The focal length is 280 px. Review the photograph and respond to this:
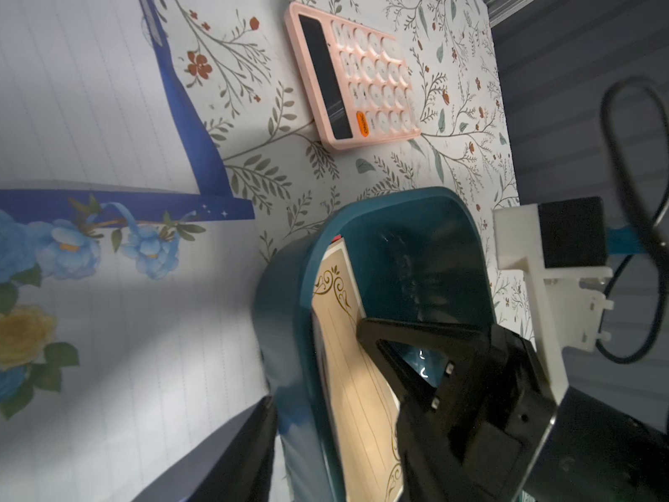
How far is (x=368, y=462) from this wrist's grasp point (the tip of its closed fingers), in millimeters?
124

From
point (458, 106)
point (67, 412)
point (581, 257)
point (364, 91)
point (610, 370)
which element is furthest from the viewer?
point (610, 370)

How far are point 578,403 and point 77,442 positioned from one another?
0.699ft

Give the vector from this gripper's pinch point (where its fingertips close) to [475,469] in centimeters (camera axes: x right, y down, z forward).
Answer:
(6.1, 3.8, 2.7)

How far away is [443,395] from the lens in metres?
0.15

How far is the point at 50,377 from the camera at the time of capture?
0.10 meters

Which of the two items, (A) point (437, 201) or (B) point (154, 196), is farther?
(A) point (437, 201)

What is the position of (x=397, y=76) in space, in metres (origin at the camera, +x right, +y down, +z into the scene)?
(0.056, -0.144, 0.248)

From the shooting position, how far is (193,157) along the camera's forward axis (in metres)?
0.13

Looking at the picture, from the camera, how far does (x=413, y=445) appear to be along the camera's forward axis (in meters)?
0.08

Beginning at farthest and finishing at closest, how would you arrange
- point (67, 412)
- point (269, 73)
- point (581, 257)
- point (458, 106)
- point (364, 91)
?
point (458, 106)
point (364, 91)
point (269, 73)
point (581, 257)
point (67, 412)

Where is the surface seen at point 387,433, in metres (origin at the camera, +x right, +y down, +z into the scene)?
(0.038, 0.122, 0.202)

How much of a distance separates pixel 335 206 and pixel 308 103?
0.07 meters

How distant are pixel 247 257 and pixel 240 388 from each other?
62 mm

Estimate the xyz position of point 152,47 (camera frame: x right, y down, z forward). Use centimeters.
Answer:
(-8.5, -8.9, 13.1)

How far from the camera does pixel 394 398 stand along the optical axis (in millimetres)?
210

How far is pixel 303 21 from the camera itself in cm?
17.4

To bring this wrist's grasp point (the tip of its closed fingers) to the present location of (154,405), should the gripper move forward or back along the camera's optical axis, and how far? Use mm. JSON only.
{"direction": "forward", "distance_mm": 23}

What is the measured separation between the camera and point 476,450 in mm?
124

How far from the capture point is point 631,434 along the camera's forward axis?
0.433 ft

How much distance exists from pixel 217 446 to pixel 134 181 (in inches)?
4.63

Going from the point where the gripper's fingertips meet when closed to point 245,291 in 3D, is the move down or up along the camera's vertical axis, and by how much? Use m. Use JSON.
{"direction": "up", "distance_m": 0.030}

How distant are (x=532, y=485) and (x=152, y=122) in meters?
0.23

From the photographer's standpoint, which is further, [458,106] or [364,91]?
[458,106]

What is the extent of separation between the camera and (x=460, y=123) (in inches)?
13.93

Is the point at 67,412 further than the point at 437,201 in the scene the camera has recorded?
No

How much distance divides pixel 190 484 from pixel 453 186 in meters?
0.33
